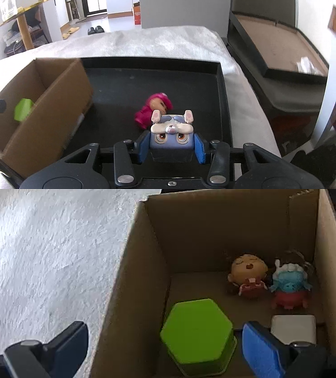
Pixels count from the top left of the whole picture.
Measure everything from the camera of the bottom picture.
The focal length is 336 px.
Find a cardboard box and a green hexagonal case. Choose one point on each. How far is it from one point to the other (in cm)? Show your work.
Cardboard box: at (134, 258), depth ≈ 23.9 cm
Green hexagonal case: at (198, 335), depth ≈ 21.8 cm
Gap in the image plane ≈ 6.7 cm
Depth gap = 23.9 − 21.8 = 2.1 cm
Straight-line distance = √(gap in the image plane² + depth gap²) = √(6.7² + 2.1²) = 7.0 cm
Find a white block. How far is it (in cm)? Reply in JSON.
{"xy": [292, 328], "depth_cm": 22.8}
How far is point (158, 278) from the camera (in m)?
0.28
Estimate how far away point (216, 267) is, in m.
0.31
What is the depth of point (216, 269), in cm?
30.9
